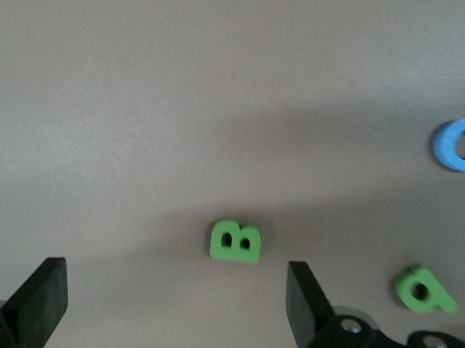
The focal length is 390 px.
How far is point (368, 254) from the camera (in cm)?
25.5
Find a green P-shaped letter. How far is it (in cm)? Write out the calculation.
Location: (422, 293)
Opposite edges: (412, 309), (440, 283)
Size in the image = √((440 − 412)² + (309 − 283)²) = 38 px
Actual size ≈ 2.4 cm
Depth = focal length × actual size ÷ size in the image = 390 × 2.4 ÷ 38 = 24.6 cm
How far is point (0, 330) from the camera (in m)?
0.100
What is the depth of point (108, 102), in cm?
26.6
